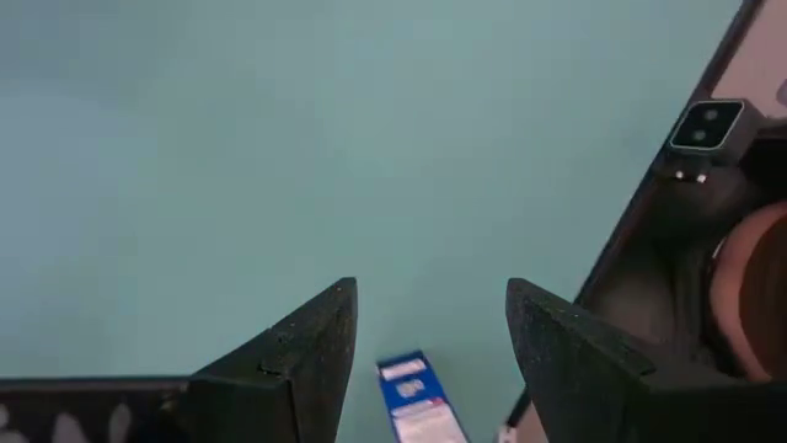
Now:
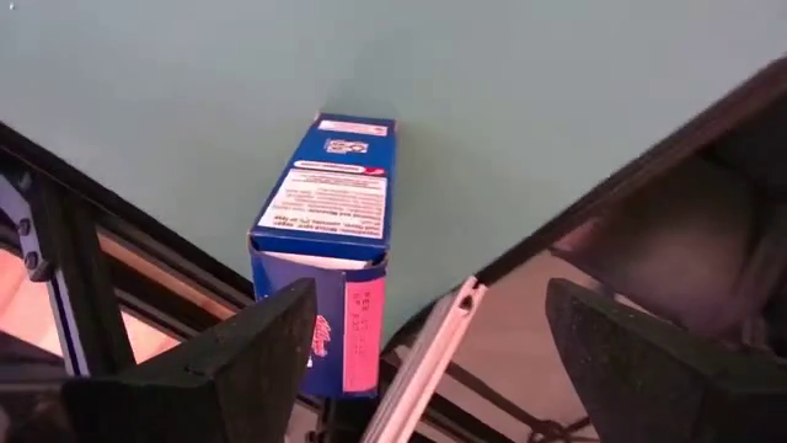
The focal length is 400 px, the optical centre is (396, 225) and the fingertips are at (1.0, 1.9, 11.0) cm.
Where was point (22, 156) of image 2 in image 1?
out of view
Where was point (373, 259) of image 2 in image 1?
out of view
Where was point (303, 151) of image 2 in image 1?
[390, 402]
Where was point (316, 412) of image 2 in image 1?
out of view
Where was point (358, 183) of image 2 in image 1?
[436, 414]
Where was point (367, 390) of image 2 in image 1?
out of view
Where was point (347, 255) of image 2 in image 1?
out of view
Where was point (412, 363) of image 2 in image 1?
out of view
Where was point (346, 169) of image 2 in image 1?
[422, 406]
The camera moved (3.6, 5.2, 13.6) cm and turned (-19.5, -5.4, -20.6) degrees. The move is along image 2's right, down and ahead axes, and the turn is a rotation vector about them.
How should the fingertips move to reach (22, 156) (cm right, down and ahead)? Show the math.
Same point in image 1: out of view, so can't triangulate
Depth ≈ 21.4 cm
Right of the camera ≈ -20.3 cm
Down from the camera ≈ -3.7 cm
From the fingertips = (right, down, depth) − fingertips = (-20.3, -3.7, 21.4) − (1.0, 1.9, 11.0) = (-21.3, -5.6, 10.4) cm
Would the fingertips close on that exact spot? no
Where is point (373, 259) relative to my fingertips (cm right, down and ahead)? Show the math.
Same point in image 1: out of view, so can't triangulate
Depth ≈ 11.4 cm
Right of the camera = (x − centre x) × depth ÷ focal length = (373 − 396) × 11.4 ÷ 400 = -0.7 cm
Down from the camera = (y − centre y) × depth ÷ focal length = (259 − 225) × 11.4 ÷ 400 = 1.0 cm
From the fingertips = (right, down, depth) − fingertips = (-0.7, 1.0, 11.4) − (1.0, 1.9, 11.0) = (-1.7, -0.9, 0.4) cm
Would the fingertips close on that exact spot? maybe
